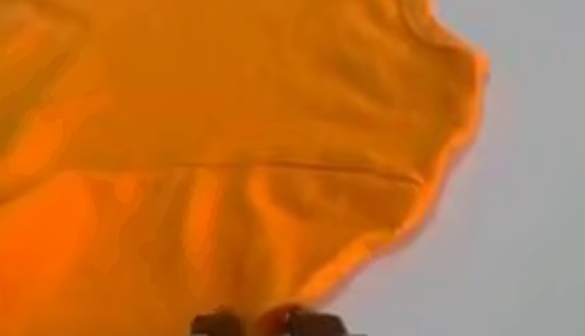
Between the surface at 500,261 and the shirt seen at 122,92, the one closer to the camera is the surface at 500,261.
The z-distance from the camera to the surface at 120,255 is 265mm.
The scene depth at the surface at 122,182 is 292mm.
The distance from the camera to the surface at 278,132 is 325mm.
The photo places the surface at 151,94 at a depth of 354mm.
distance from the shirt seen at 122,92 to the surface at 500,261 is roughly 202mm
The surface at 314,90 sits 354mm from the camera.
